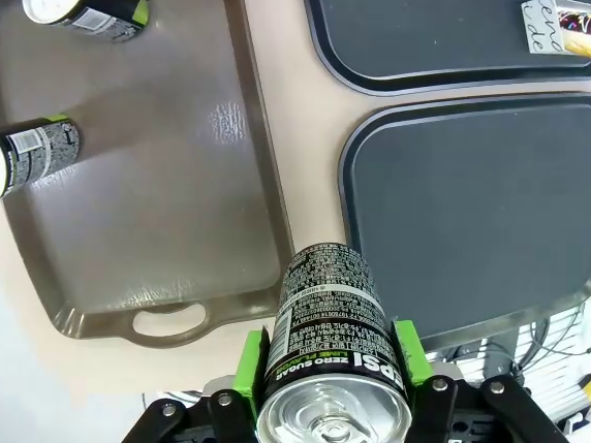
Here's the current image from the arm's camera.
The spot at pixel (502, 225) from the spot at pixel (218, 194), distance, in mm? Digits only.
289
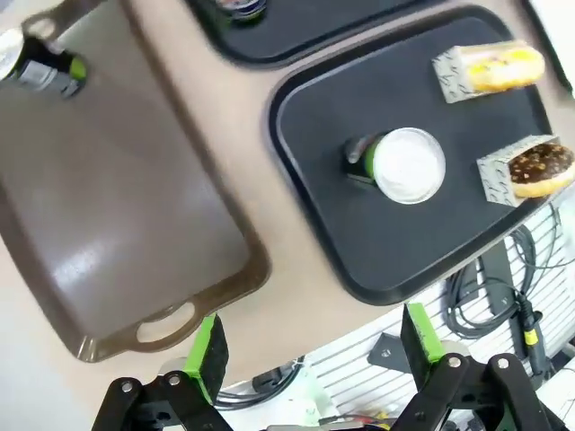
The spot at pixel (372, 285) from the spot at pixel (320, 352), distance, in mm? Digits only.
235
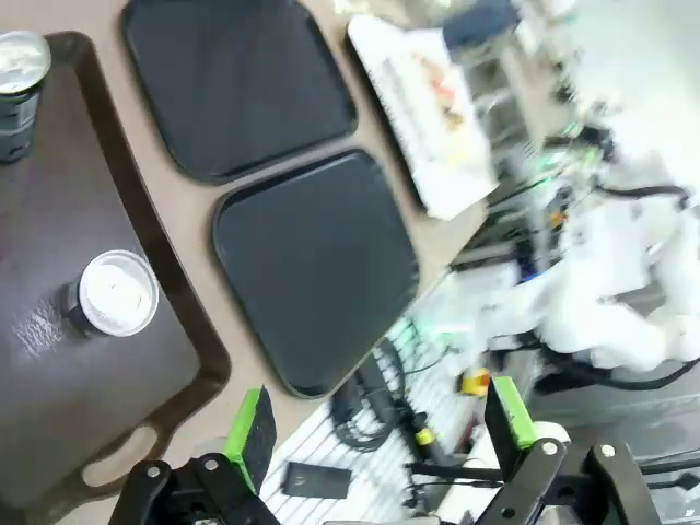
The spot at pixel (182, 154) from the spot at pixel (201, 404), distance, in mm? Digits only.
253
